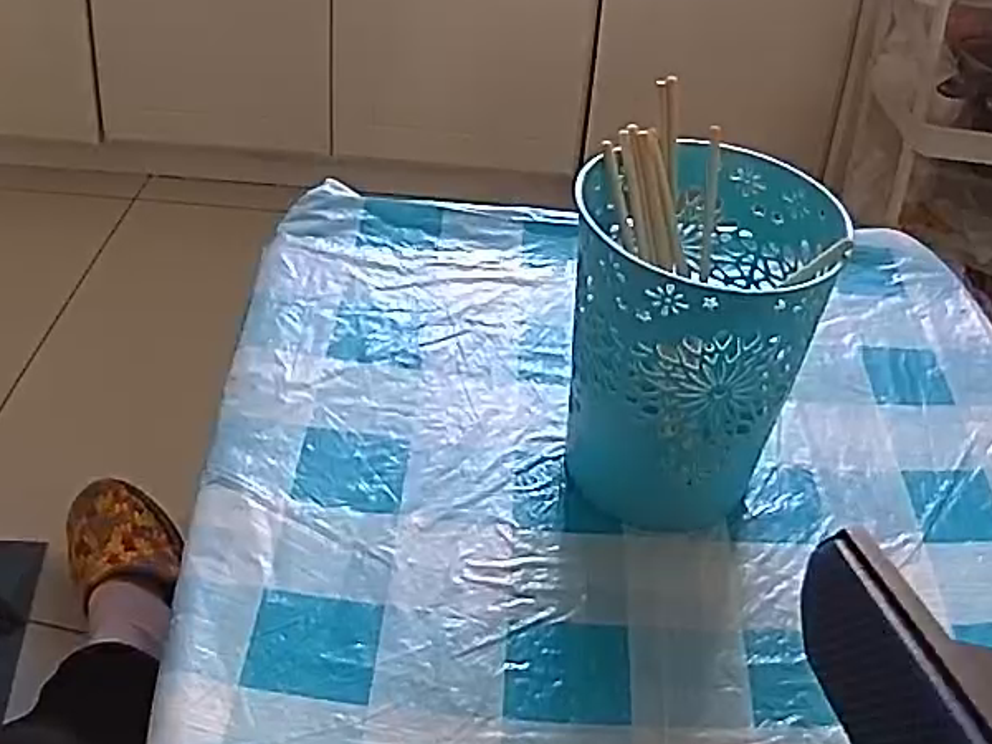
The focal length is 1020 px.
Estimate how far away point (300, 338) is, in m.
0.60
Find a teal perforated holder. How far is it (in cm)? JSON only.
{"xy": [701, 346], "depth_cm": 41.0}
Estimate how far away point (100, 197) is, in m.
1.56
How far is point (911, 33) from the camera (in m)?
1.13
